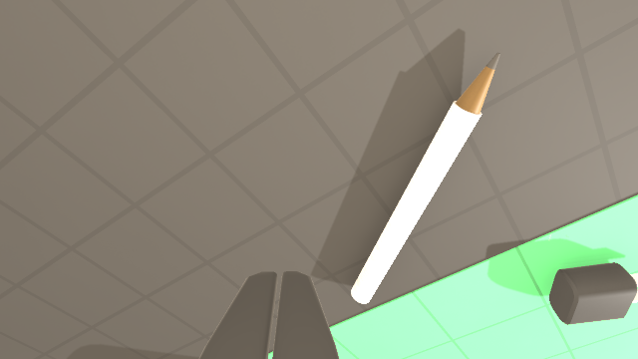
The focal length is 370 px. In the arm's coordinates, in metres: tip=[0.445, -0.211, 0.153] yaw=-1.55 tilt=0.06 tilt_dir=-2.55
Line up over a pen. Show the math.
Pen: at (425, 181)
Where the gripper would land: (290, 132)
Error right in the picture: about 0.052 m
Error up in the picture: about -0.018 m
Picture right, in the arm's axes = (cos(yaw), sin(yaw)) = (cos(-1.55), sin(-1.55)) = (0.021, -1.000)
Picture up, in the arm's axes = (-sin(yaw), cos(yaw)) = (1.000, 0.021)
Move = error right * picture right + error up * picture up = 0.052 * (0.021, -1.000) + (-0.018) * (1.000, 0.021) = (-0.017, -0.052) m
Target = tip + move = (0.445, -0.211) + (-0.017, -0.052) = (0.428, -0.263) m
Distance to move = sqrt((-0.017)^2 + (-0.052)^2) = 0.055 m
Lined up before the move (within 0.02 m)? 0.055 >= 0.02, so no
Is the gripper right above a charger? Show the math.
Charger: at (593, 293)
Where the gripper would land: (290, 132)
Error right in the picture: about 0.137 m
Error up in the picture: about -0.080 m
Picture right, in the arm's axes = (cos(yaw), sin(yaw)) = (cos(-1.55), sin(-1.55)) = (0.021, -1.000)
Picture up, in the arm's axes = (-sin(yaw), cos(yaw)) = (1.000, 0.021)
Move = error right * picture right + error up * picture up = 0.137 * (0.021, -1.000) + (-0.080) * (1.000, 0.021) = (-0.077, -0.139) m
Target = tip + move = (0.445, -0.211) + (-0.077, -0.139) = (0.368, -0.350) m
Distance to move = sqrt((-0.077)^2 + (-0.139)^2) = 0.159 m
Lined up (within 0.02 m)? 0.159 >= 0.02, so no
